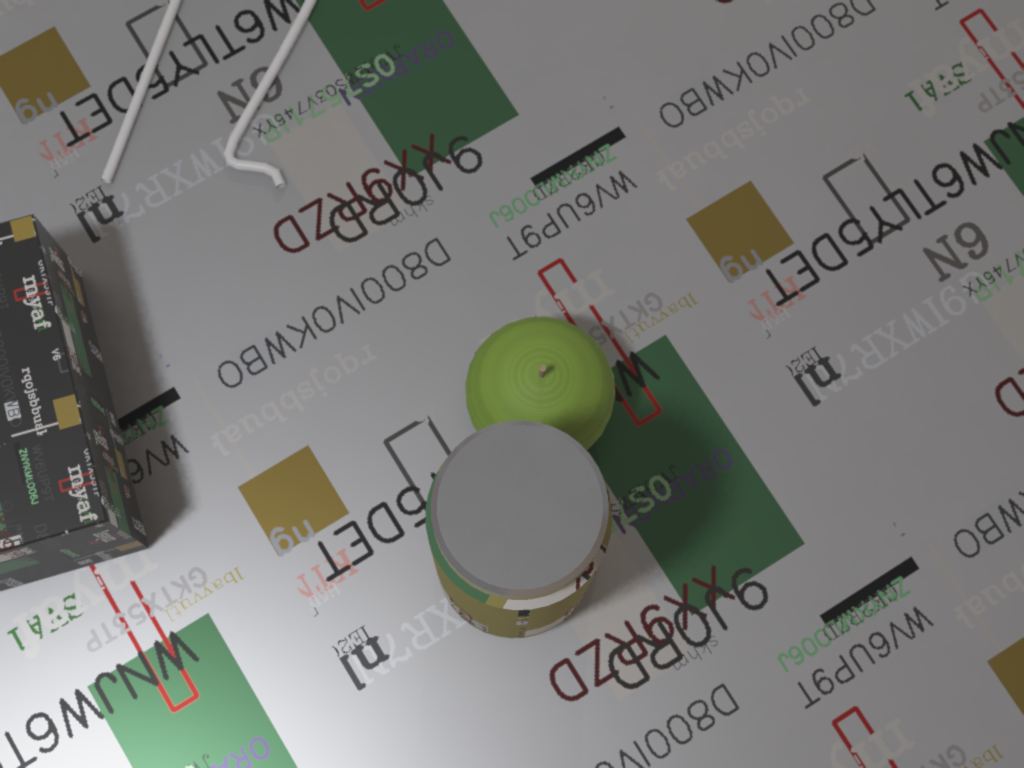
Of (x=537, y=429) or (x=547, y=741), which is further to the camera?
(x=547, y=741)

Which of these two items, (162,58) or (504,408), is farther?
(162,58)

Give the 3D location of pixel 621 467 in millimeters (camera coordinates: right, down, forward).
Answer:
(45, 34, 673)

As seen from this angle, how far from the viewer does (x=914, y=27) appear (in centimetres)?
72.0

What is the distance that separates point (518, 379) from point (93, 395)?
0.543 feet

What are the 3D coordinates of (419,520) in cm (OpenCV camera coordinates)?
(-3.8, 5.6, 66.6)

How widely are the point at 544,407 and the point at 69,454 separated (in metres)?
0.177

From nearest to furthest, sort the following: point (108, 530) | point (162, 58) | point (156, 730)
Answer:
point (108, 530), point (156, 730), point (162, 58)

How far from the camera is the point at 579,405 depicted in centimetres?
62.7

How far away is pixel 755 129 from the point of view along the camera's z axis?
2.322ft

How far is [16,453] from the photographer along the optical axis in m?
0.595

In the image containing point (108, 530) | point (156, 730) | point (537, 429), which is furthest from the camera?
point (156, 730)

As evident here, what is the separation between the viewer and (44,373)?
23.72 inches

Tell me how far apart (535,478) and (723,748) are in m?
0.181

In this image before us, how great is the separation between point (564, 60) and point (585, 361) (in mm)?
157

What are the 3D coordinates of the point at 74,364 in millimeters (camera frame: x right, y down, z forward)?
(-164, -7, 613)

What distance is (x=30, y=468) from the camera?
594 millimetres

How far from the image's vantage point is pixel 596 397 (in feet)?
2.071

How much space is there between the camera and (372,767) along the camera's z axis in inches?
25.33

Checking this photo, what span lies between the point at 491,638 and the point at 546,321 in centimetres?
12.9

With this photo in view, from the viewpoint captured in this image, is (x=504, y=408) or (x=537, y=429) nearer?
(x=537, y=429)

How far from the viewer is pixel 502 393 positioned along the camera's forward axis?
62.7 centimetres

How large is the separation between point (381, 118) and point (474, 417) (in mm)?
150
